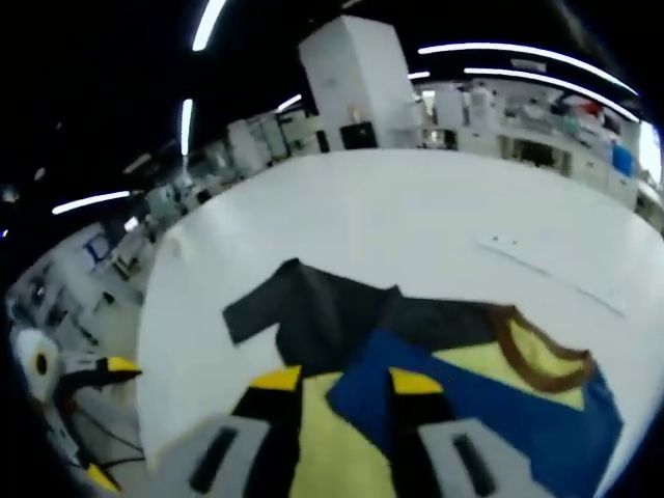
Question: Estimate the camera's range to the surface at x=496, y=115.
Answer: roughly 1344 mm

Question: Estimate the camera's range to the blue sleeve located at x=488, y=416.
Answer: roughly 113 mm

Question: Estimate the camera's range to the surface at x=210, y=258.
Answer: roughly 479 mm

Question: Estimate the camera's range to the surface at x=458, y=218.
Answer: roughly 344 mm

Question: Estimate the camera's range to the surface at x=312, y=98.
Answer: roughly 2371 mm

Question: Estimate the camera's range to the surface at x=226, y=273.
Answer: roughly 396 mm

